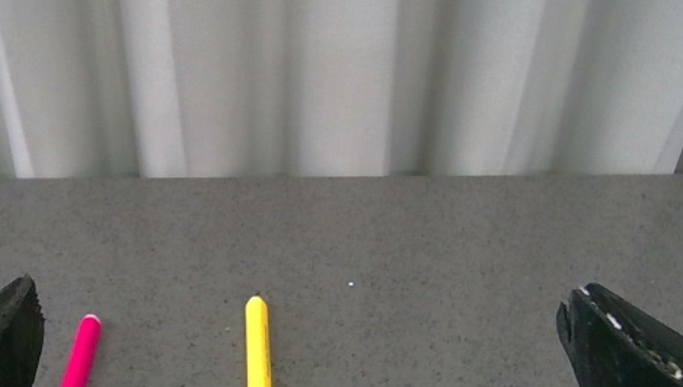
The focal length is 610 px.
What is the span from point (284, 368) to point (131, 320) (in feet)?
0.402

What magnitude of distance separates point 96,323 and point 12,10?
0.301 m

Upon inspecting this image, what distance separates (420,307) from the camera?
1.584 feet

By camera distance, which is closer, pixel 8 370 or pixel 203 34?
pixel 8 370

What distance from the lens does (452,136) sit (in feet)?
2.185

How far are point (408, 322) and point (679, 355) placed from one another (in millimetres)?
390

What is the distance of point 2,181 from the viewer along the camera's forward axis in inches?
23.45

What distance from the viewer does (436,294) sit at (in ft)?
1.634

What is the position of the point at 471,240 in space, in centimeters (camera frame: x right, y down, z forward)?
(11.2, 4.1, 56.5)

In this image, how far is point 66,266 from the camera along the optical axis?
1.600ft

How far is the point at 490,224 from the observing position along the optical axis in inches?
23.15

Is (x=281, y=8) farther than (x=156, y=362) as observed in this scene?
Yes

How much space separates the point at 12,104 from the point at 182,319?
292 mm

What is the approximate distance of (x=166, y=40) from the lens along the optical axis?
542mm

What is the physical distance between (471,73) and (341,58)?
13.3 centimetres

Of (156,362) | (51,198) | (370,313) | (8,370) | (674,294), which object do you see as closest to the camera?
(8,370)

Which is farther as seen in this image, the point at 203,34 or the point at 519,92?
the point at 519,92

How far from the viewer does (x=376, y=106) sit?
2.023 feet

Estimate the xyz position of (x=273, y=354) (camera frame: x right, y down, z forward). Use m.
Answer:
(-0.050, 0.112, 0.429)

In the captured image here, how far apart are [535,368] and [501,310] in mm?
57

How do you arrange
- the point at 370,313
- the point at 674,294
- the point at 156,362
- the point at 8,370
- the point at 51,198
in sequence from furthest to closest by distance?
the point at 51,198
the point at 674,294
the point at 370,313
the point at 156,362
the point at 8,370

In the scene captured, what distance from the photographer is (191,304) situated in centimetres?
46.4

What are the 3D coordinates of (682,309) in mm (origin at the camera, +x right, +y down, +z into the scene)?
(258, 88, 511)
